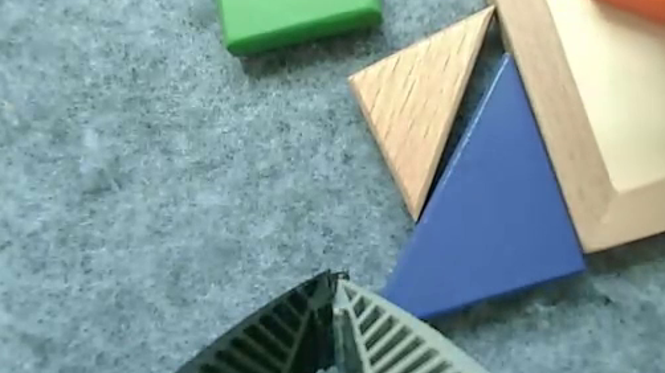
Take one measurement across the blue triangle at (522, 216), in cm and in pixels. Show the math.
True span ~ 3.0 cm
Edge pixels: (442, 175), (579, 245)
Apparent span = sqrt((579 - 442)**2 + (245 - 175)**2) = 154 px
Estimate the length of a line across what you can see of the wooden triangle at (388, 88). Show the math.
True span ~ 2.3 cm
Edge pixels: (353, 76), (455, 113)
Apparent span = sqrt((455 - 353)**2 + (113 - 76)**2) = 109 px
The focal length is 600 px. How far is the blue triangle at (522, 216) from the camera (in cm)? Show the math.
Depth = focal length * true span / apparent span = 600 * 3.0 / 154 = 11.7 cm
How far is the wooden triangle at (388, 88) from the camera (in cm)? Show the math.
Depth = focal length * true span / apparent span = 600 * 2.3 / 109 = 12.7 cm
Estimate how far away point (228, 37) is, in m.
0.130
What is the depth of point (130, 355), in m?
0.137
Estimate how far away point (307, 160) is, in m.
0.135
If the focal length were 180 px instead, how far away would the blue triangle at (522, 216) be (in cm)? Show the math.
Depth = focal length * true span / apparent span = 180 * 3.0 / 154 = 3.5 cm
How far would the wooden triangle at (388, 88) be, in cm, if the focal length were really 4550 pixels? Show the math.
Depth = focal length * true span / apparent span = 4550 * 2.3 / 109 = 96.0 cm
